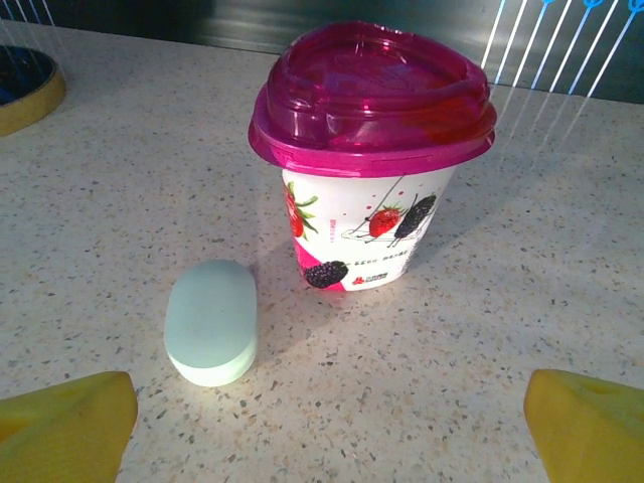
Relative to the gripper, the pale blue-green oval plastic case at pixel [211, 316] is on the left.
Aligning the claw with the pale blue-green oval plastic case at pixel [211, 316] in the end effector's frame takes 5.1 cm left and 3.3 cm down.
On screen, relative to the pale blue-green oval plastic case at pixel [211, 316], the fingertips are lower.
